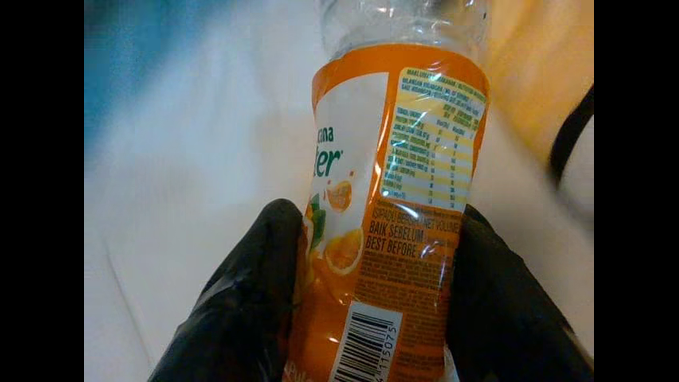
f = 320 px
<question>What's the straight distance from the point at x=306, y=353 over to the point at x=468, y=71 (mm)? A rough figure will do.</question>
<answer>around 73 mm</answer>
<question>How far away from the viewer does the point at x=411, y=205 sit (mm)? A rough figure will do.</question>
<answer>around 69 mm</answer>
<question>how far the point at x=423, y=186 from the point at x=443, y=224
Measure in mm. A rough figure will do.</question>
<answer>around 9 mm</answer>
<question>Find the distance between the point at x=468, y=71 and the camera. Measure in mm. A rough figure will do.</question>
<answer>around 75 mm</answer>
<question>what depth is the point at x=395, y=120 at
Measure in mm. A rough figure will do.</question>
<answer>around 71 mm</answer>
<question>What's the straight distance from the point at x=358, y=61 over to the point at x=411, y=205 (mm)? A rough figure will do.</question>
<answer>around 36 mm</answer>
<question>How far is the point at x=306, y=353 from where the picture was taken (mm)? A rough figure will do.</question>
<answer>around 69 mm</answer>
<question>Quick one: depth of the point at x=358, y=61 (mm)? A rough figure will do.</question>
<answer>around 76 mm</answer>
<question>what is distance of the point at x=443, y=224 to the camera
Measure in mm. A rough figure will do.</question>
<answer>around 70 mm</answer>
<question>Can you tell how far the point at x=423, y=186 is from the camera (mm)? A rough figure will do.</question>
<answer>around 69 mm</answer>
